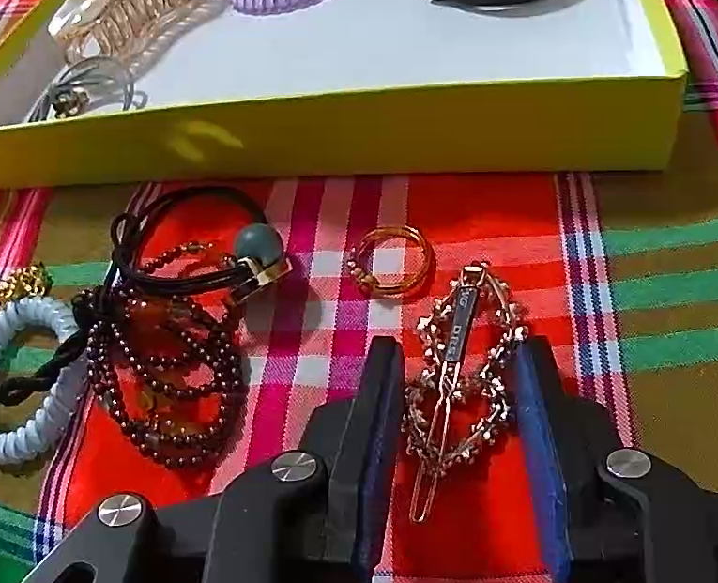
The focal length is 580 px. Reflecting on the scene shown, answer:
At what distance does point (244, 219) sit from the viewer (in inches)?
6.61

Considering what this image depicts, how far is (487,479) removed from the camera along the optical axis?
11.6 cm

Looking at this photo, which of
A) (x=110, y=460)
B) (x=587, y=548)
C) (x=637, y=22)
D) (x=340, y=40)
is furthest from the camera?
(x=340, y=40)

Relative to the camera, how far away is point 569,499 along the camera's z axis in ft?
0.24

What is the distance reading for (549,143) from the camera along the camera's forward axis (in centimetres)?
14.0

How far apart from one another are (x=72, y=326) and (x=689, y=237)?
0.17 meters

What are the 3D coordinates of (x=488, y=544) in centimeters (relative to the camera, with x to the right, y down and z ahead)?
(2.4, 5.2, 10.9)

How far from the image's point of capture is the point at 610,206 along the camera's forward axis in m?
0.14

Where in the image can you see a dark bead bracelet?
(168, 379)

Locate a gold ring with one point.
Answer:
(393, 262)

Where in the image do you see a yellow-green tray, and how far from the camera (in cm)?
(309, 135), 15.1 cm

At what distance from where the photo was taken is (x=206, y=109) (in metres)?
0.15

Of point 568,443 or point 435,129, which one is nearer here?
point 568,443

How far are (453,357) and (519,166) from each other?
5.7 centimetres

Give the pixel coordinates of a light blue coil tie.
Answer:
(13, 384)

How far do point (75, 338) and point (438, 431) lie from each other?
0.10 m

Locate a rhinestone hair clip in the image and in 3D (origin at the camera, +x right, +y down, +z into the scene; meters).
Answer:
(464, 379), at (0.023, 0.020, 0.127)

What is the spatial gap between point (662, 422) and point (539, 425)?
0.04 metres

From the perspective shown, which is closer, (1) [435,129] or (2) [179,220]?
(1) [435,129]

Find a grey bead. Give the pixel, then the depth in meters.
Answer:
(257, 243), 0.149 meters

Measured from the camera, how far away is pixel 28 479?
0.14m

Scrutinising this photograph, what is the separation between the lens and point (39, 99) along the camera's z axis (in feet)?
0.78

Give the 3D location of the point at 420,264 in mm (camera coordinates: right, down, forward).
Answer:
(16, -7, 148)
